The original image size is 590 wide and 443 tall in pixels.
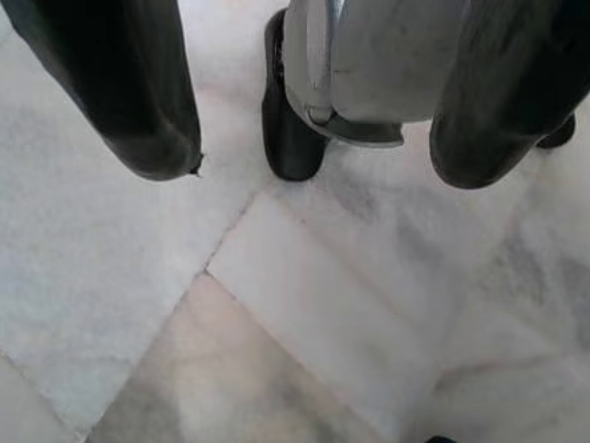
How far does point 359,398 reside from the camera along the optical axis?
24.69 inches

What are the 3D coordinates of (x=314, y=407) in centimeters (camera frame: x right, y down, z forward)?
(2.3, 21.6, 62.1)

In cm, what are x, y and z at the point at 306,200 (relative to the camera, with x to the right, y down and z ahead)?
(1.3, -2.4, 61.4)

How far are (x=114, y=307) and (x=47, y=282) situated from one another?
7.7cm

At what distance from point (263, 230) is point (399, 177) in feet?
0.562

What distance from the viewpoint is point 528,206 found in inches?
25.66

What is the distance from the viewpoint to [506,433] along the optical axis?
2.133 feet

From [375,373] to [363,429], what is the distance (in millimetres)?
67

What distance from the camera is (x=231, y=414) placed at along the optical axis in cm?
60.8

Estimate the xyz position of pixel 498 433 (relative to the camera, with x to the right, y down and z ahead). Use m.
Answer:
(0.251, 0.260, 0.649)

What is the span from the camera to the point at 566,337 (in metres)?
0.661

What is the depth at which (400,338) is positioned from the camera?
0.633m

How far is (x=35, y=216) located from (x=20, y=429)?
0.750 feet

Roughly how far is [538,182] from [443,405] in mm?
297

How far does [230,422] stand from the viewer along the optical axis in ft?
1.996

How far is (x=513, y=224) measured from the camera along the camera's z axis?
0.650m

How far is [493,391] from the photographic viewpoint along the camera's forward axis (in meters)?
0.648

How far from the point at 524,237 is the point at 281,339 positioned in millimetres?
323
